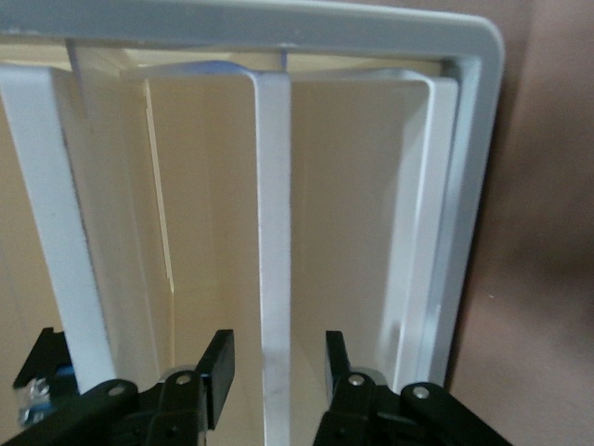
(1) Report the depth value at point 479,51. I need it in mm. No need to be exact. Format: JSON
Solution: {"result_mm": 128}
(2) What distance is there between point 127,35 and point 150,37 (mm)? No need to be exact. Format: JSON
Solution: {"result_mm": 6}
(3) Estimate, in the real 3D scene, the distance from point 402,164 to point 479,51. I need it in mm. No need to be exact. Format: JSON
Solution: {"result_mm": 51}
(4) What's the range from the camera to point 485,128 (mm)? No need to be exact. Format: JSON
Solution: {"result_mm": 139}
